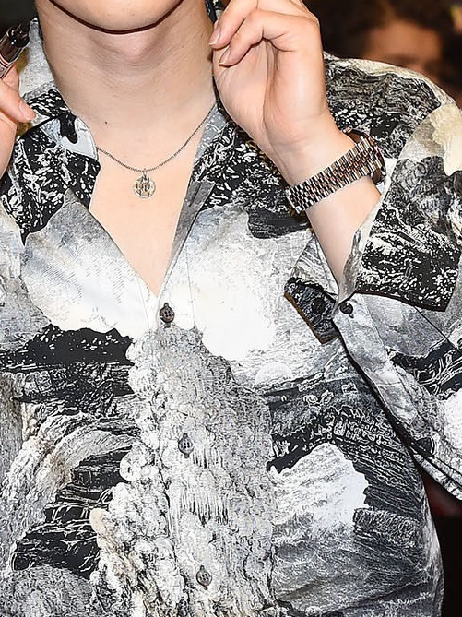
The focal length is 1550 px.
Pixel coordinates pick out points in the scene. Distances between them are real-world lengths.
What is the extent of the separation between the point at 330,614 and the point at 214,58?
494 mm

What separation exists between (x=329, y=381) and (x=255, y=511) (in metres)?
0.13

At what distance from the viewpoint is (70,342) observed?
1.36m

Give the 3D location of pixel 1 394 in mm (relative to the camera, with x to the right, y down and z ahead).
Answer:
(-203, 76, 1372)

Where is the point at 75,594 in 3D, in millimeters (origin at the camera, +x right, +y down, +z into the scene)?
(-133, 244, 1334)

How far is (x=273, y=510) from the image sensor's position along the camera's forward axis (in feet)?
4.45

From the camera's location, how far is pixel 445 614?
3.58 meters

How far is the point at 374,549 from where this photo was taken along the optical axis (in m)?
1.37

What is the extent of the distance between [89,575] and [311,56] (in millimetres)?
480

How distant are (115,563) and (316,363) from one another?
0.81ft

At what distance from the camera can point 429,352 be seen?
1302 mm

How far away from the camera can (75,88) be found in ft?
4.88

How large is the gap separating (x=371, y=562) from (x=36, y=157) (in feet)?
1.58

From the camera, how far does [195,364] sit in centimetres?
136

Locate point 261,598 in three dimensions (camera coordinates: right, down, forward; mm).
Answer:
(26, 247, 1344)

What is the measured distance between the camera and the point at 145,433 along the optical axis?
4.42 feet

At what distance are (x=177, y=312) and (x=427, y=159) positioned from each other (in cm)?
26

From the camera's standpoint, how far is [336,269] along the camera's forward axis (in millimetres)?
1331
